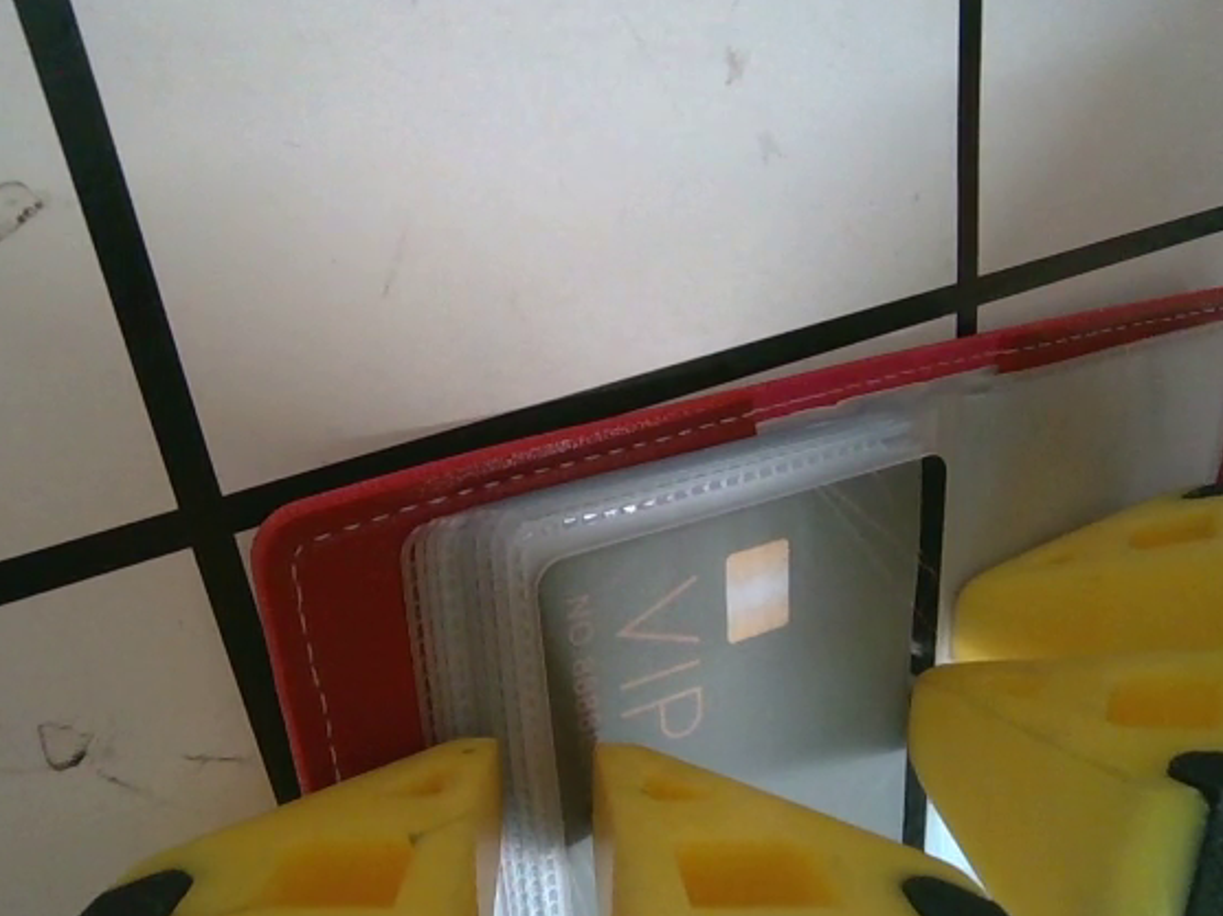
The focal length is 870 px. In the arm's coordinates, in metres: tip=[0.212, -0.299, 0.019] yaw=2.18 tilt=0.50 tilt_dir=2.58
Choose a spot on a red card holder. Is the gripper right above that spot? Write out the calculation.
Red card holder: pixel (343, 640)
Where the gripper would land: (546, 783)
Error right in the picture ≈ -0.019 m
Error up in the picture ≈ 0.020 m
Picture right, in the arm's axes = (cos(yaw), sin(yaw)) = (cos(2.18), sin(2.18)) = (-0.572, 0.820)
Picture up, in the arm's axes = (-sin(yaw), cos(yaw)) = (-0.820, -0.572)
Move = error right × picture right + error up × picture up = -0.019 × (-0.572, 0.820) + 0.020 × (-0.820, -0.572) = (-0.006, -0.027) m
Target = tip + move = (0.212, -0.299) + (-0.006, -0.027) = (0.206, -0.326) m
Length of the move = √((-0.006)² + (-0.027)²) = 0.028 m
Lined up (within 0.02 m)? 0.028 ≥ 0.02, so no
